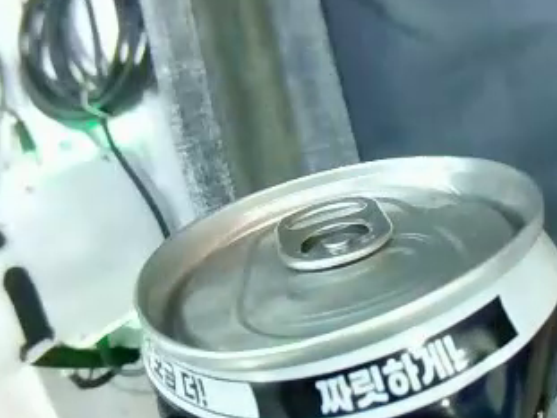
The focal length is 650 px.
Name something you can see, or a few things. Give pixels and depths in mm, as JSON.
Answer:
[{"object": "dented can", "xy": [369, 363], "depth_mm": 79}, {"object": "basket", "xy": [226, 22], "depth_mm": 252}]

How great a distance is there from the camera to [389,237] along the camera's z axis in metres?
0.10

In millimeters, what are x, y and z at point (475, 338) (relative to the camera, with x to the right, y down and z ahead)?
(25, 17, 80)

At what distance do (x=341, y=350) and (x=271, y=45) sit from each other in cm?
22.0

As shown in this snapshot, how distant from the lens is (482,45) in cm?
24.5

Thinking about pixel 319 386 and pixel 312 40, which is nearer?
pixel 319 386

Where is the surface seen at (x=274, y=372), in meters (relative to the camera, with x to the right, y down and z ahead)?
(-0.001, 0.021, 0.083)

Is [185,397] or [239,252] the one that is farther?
[239,252]

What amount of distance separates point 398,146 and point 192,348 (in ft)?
0.66

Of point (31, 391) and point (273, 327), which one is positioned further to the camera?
point (31, 391)

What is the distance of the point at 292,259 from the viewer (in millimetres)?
106

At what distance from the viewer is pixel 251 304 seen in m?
0.10

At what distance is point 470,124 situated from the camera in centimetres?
25.9

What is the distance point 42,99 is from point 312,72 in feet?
1.12

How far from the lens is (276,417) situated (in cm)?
8.3

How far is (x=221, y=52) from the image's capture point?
0.799 feet

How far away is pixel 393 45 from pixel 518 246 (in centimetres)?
19.2

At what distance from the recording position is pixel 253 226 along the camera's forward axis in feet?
0.42
